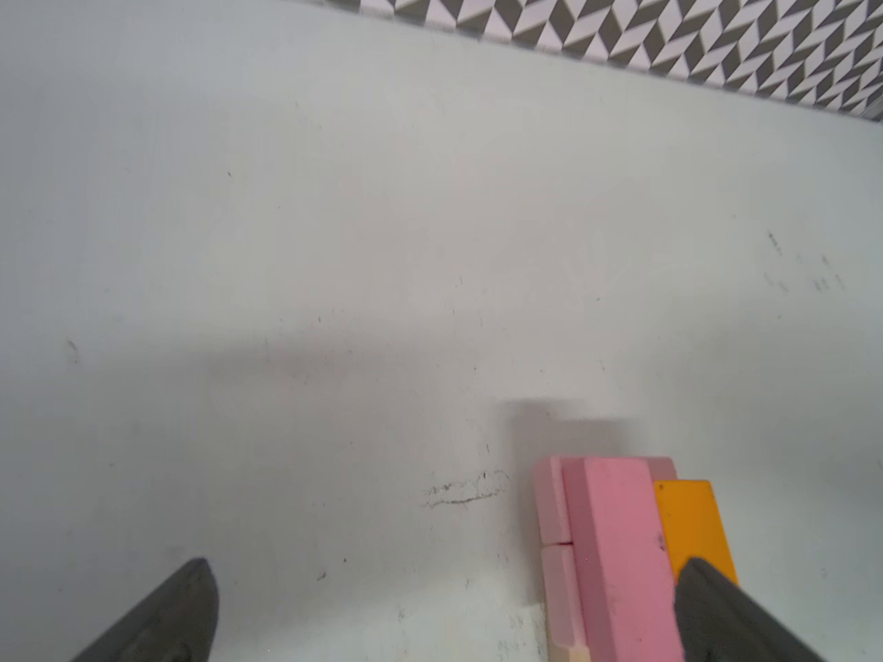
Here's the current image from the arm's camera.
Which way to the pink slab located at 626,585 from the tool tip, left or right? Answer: Right.
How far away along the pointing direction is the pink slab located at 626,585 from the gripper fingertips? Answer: Close to 3.6 cm.
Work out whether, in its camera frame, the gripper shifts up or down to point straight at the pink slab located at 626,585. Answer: Shift down, then it points at the pink slab located at 626,585.
